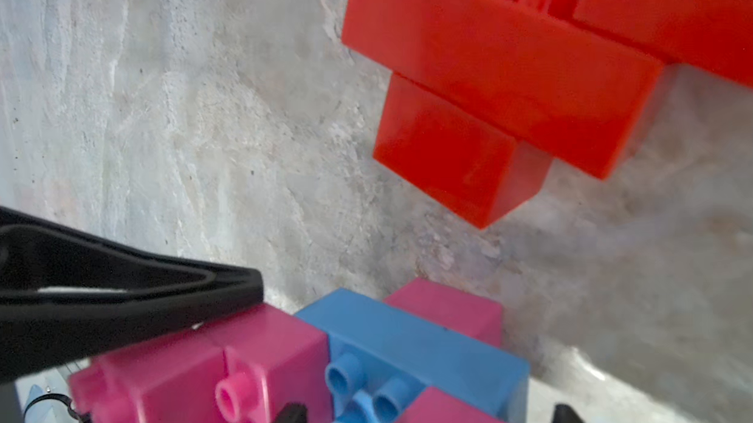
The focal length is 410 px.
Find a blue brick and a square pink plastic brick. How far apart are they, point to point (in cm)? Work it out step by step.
Blue brick: pixel (393, 353), depth ~ 9.6 cm
Square pink plastic brick: pixel (275, 350), depth ~ 9.9 cm
Difference across the image ~ 2.9 cm
Depth difference = 9.9 - 9.6 = 0.3 cm
Distance = sqrt(difference across the image**2 + depth difference**2) = sqrt(2.9**2 + 0.3**2) = 2.9 cm
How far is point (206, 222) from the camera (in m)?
0.214
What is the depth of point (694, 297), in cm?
9.1
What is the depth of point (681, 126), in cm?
8.5
